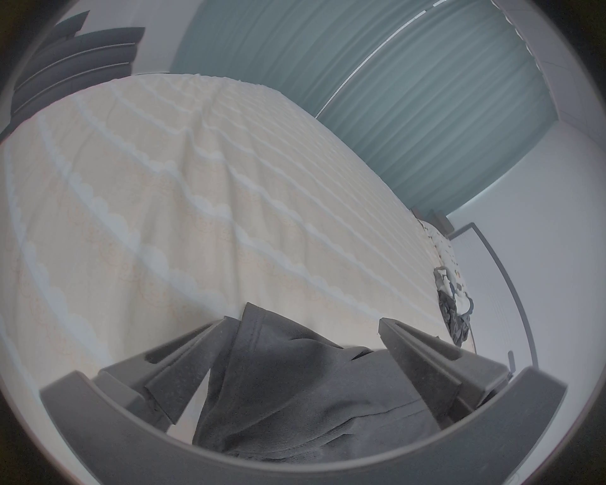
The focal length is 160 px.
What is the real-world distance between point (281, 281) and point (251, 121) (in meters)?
0.387

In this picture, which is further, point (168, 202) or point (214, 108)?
point (214, 108)

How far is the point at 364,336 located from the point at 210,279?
200 millimetres

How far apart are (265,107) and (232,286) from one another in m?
0.611

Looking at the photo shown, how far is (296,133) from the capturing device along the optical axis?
469mm

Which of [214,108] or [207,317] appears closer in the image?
[207,317]

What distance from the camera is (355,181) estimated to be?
555mm

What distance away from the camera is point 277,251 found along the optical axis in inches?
7.17

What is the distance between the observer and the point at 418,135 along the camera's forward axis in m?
1.091

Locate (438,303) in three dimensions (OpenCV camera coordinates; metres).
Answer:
(0.543, 0.241, 0.510)

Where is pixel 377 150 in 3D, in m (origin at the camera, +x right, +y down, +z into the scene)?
(0.675, -0.838, 1.274)

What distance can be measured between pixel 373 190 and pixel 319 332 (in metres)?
0.695

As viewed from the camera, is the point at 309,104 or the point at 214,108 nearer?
the point at 214,108

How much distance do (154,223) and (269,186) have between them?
0.161 metres

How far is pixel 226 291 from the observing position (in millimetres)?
126

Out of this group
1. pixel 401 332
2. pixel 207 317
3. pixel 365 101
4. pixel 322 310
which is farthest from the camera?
pixel 365 101

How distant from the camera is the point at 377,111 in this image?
1052mm

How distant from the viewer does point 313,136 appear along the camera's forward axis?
0.573 metres

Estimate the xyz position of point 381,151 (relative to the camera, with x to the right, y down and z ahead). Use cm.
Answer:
(71.5, -82.8, 127.5)

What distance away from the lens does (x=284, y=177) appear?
0.271 meters

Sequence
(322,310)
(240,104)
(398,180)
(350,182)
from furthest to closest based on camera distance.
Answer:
(398,180), (350,182), (240,104), (322,310)

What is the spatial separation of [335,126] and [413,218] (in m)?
1.014

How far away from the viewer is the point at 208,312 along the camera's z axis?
0.109 m
